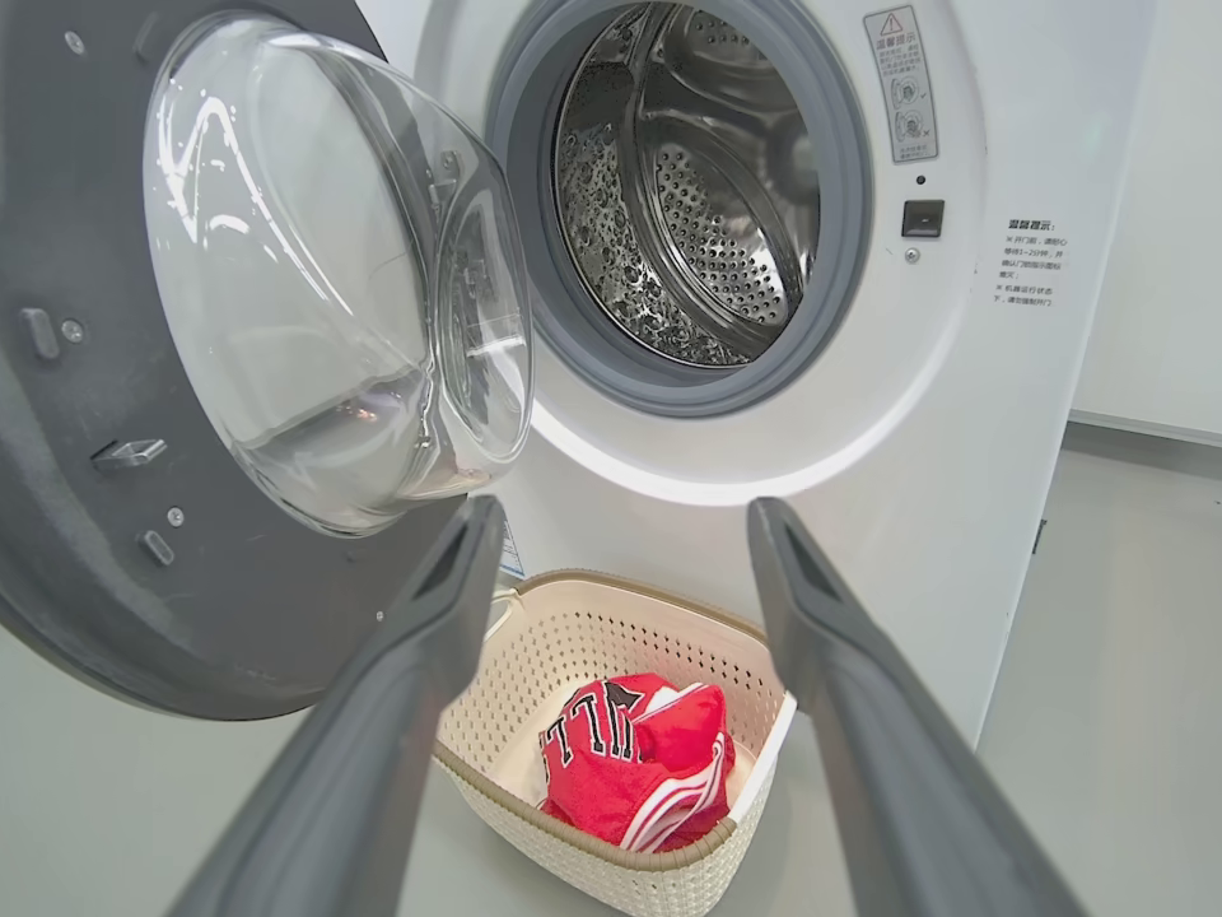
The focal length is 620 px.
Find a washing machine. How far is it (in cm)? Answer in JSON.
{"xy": [643, 265], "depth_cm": 89.0}
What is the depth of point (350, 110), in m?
0.333
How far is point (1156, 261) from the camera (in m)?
0.781
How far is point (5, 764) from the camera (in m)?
0.731
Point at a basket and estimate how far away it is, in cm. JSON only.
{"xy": [592, 625], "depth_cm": 65.4}
